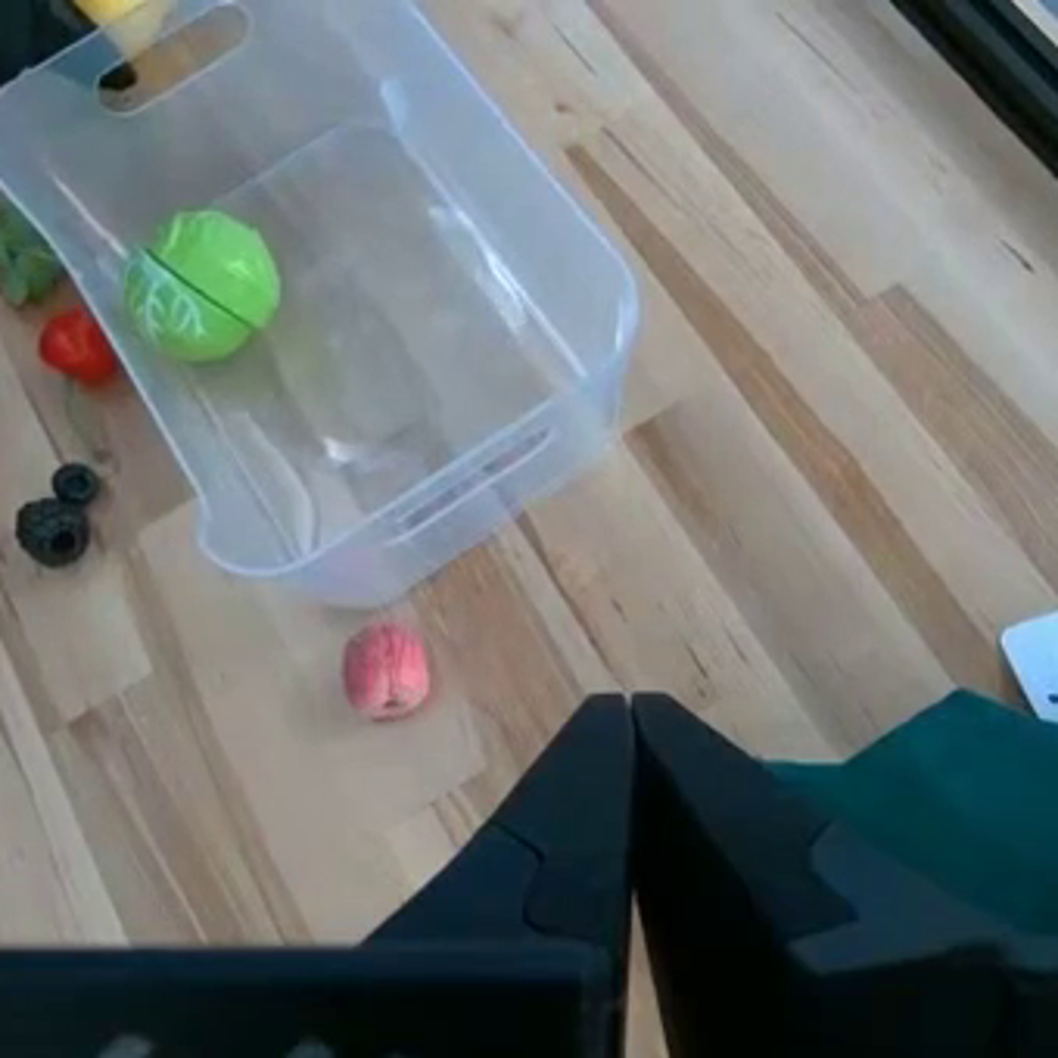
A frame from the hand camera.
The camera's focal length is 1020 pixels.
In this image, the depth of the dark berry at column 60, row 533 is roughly 36.1cm.
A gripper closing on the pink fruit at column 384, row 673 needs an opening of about 2.9cm.
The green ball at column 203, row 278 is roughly 5.4cm across.
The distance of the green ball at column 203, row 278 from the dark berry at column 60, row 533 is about 10.4cm.
